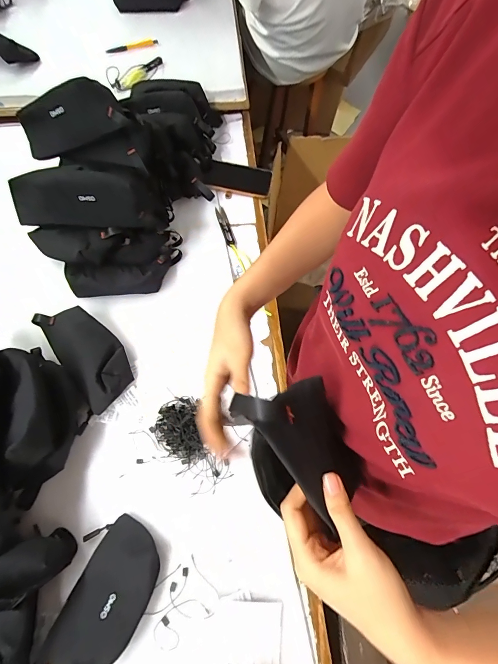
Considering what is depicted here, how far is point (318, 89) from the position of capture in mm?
1336

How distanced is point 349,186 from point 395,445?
0.239m

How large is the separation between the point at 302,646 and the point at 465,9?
659 mm

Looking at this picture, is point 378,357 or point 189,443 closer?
point 378,357

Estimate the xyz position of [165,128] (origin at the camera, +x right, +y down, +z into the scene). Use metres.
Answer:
(-0.160, -0.392, 0.641)

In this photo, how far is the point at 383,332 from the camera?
0.713 ft

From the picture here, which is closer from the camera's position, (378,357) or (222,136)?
(378,357)

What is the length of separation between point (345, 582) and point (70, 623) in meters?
0.412

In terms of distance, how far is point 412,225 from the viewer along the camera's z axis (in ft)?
0.660

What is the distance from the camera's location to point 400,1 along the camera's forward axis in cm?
120.6

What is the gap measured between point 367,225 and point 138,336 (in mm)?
483

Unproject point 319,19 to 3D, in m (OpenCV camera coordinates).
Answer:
(0.192, -0.850, 0.905)

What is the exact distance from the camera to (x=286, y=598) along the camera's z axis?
46.5cm

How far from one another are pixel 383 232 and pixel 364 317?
57 mm

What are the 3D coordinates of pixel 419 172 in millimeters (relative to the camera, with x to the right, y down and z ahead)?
(104, -98, 204)

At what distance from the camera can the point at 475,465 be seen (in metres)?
0.172

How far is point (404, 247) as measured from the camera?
206mm

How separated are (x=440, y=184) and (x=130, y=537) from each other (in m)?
0.550

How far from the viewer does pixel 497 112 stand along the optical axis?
0.171 m

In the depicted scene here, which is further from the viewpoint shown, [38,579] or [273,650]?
[273,650]

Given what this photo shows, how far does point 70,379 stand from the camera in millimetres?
522

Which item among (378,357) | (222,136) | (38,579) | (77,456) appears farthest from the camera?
(222,136)

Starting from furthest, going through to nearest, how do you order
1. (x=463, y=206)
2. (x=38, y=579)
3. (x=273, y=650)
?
(x=273, y=650), (x=38, y=579), (x=463, y=206)
